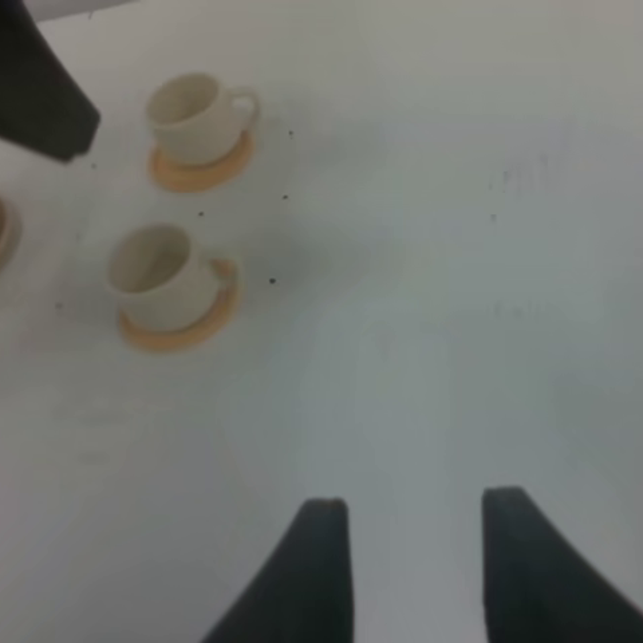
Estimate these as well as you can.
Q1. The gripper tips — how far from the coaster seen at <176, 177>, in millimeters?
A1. 432

